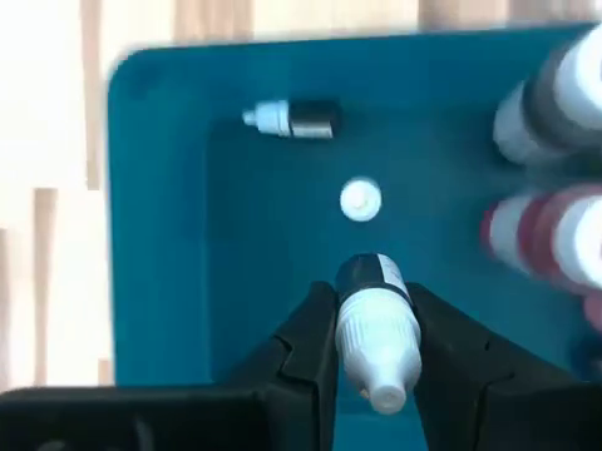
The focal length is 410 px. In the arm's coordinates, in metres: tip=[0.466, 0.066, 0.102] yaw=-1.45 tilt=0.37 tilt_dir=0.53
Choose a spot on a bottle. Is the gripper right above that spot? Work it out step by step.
Bottle: at (376, 323)
Where the gripper would land: (368, 296)
Gap right in the picture: about 0.003 m
Gap up in the picture: about 0.001 m
Picture right, in the arm's axes = (cos(yaw), sin(yaw)) = (cos(-1.45), sin(-1.45)) = (0.121, -0.993)
Picture up, in the arm's axes = (-sin(yaw), cos(yaw)) = (0.993, 0.121)
Move = gap right * picture right + gap up * picture up = 0.003 * (0.121, -0.993) + 0.001 * (0.993, 0.121) = (0.001, -0.003) m
Goal = tip + move = (0.466, 0.066) + (0.001, -0.003) = (0.467, 0.063) m
Length of the move = sqrt(0.001^2 + (-0.003)^2) = 0.003 m
Lined up (within 0.02 m)? 0.003 < 0.02, so yes
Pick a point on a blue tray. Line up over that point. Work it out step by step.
Blue tray: at (232, 231)
Where the gripper would land: (368, 296)
Gap right in the picture: about -0.081 m
Gap up in the picture: about 0.014 m
Picture right, in the arm's axes = (cos(yaw), sin(yaw)) = (cos(-1.45), sin(-1.45)) = (0.121, -0.993)
Picture up, in the arm's axes = (-sin(yaw), cos(yaw)) = (0.993, 0.121)
Move = gap right * picture right + gap up * picture up = -0.081 * (0.121, -0.993) + 0.014 * (0.993, 0.121) = (0.004, 0.082) m
Goal = tip + move = (0.466, 0.066) + (0.004, 0.082) = (0.470, 0.148) m
Length of the move = sqrt(0.004^2 + 0.082^2) = 0.082 m
Lined up already (within 0.02 m)? 0.082 >= 0.02, so no
